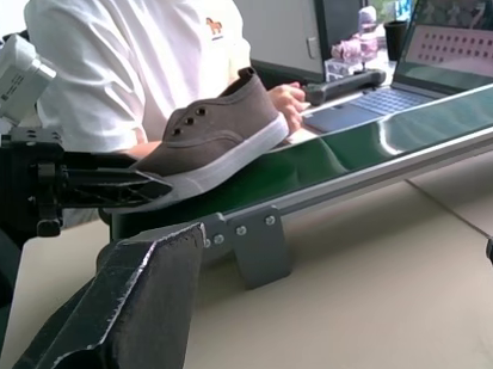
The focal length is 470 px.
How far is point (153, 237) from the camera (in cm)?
8.6
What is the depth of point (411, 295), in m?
0.35
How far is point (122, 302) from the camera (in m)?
0.07
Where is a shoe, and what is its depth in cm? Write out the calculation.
Pixel: (214, 136)
Endpoints: (175, 112), (220, 183)
Size in the image = sqrt((220 - 175)^2 + (183 - 112)^2) = 84 px
True size ≈ 6.6 cm
Depth = focal length * true size / size in the image = 470 * 6.6 / 84 = 36.9 cm
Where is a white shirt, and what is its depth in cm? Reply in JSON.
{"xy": [139, 49], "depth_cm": 73.2}
